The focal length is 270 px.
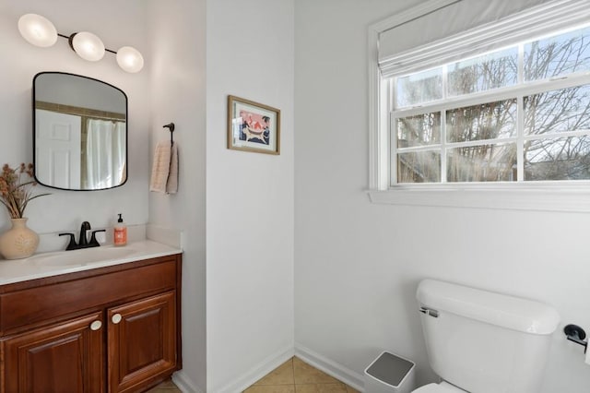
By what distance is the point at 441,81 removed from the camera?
146cm

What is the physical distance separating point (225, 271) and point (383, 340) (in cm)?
99

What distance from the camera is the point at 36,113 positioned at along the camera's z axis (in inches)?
60.7

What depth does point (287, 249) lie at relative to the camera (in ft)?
6.51

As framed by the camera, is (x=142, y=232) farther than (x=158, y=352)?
Yes

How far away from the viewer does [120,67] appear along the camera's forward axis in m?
1.86

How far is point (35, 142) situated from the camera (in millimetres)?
1543

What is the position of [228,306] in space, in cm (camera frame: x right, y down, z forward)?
(-39, 64, 159)

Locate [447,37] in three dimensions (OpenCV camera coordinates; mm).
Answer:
(727, -758, 1302)

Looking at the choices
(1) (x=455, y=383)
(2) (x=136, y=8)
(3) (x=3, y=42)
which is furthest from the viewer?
(2) (x=136, y=8)

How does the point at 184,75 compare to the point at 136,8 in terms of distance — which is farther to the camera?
the point at 136,8

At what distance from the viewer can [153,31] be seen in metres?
1.89

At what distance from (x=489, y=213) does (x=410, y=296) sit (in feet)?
1.89

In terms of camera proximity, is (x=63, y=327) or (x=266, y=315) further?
(x=266, y=315)

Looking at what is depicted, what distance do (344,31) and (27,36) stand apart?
5.80 feet

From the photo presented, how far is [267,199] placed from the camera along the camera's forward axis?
183 cm

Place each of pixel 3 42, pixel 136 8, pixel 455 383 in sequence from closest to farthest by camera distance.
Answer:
pixel 455 383 → pixel 3 42 → pixel 136 8

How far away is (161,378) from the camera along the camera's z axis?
160 cm

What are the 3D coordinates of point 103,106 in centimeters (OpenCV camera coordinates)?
(-124, -58, 177)

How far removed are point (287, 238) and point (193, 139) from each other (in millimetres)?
923

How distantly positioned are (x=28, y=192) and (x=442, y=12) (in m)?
2.42

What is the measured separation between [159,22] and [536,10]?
205 centimetres

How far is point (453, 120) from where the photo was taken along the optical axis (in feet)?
4.65
